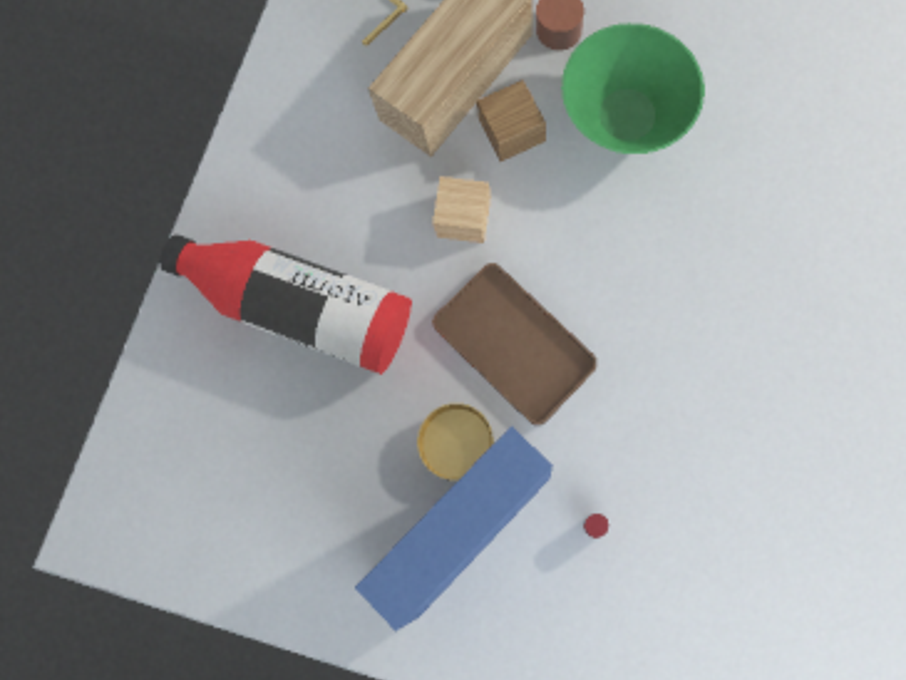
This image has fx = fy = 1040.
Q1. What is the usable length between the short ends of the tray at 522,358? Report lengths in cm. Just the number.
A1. 11

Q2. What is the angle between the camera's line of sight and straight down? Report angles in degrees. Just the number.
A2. 12

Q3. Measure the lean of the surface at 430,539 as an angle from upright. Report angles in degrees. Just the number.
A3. 90

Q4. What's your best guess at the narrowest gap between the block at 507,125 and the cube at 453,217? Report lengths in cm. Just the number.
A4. 3

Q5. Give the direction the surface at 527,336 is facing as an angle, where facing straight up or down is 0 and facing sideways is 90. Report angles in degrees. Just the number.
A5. 0

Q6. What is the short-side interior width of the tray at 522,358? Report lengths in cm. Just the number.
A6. 7

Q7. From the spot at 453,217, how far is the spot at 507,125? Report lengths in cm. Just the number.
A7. 8

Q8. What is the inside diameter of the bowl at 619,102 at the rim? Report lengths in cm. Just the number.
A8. 11

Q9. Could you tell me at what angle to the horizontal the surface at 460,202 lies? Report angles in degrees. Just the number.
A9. 0

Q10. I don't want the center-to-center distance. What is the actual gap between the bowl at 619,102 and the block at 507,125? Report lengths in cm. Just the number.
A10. 2

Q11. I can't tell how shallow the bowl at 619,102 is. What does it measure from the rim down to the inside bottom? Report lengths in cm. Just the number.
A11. 5

